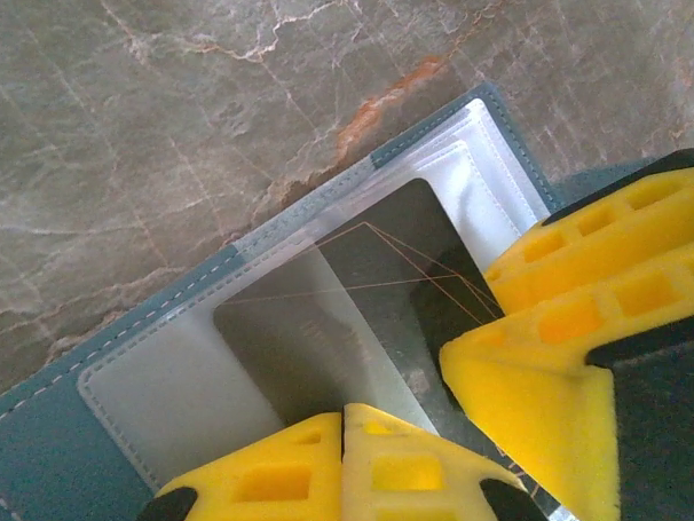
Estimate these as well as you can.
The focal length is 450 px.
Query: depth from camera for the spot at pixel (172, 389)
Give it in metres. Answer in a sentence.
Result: The spot at pixel (172, 389) lies at roughly 0.084m from the camera.
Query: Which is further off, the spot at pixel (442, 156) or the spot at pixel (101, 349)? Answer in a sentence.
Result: Out of the spot at pixel (442, 156) and the spot at pixel (101, 349), the one further from the camera is the spot at pixel (442, 156).
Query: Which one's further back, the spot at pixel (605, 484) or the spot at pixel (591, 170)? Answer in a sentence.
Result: When the spot at pixel (605, 484) and the spot at pixel (591, 170) are compared by camera distance, the farther is the spot at pixel (591, 170).
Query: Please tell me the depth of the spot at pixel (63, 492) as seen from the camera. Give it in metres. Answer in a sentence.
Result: The spot at pixel (63, 492) is at a depth of 0.074m.
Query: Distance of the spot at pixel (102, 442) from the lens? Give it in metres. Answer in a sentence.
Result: The camera is separated from the spot at pixel (102, 442) by 0.078m.
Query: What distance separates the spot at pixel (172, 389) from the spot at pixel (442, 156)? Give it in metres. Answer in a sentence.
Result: A string stretched from the spot at pixel (172, 389) to the spot at pixel (442, 156) would measure 0.095m.
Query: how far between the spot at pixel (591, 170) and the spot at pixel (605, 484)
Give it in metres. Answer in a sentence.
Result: The spot at pixel (591, 170) and the spot at pixel (605, 484) are 0.140m apart.
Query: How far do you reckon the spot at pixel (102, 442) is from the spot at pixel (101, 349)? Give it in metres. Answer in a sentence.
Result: The actual distance between the spot at pixel (102, 442) and the spot at pixel (101, 349) is close to 0.016m.
